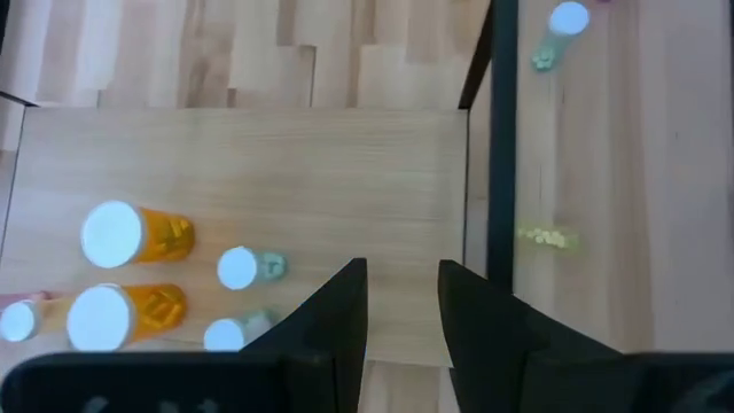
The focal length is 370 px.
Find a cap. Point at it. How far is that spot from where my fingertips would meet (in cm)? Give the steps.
Where the fingertips would meet: at (404, 274), depth ~ 11.0 cm
Cap: at (112, 228), depth ~ 24.4 cm
Forward = object depth - fingertip depth = 24.4 - 11.0 = 13.4 cm
Right of the fingertips ~ -18.1 cm
Down from the fingertips ~ -0.7 cm
Straight-line distance = sqrt(forward**2 + right**2 + down**2) = sqrt(13.4**2 + (-18.1)**2 + (-0.7)**2) = 22.5 cm
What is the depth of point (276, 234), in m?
0.298
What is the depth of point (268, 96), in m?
0.361
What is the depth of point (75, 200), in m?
0.326
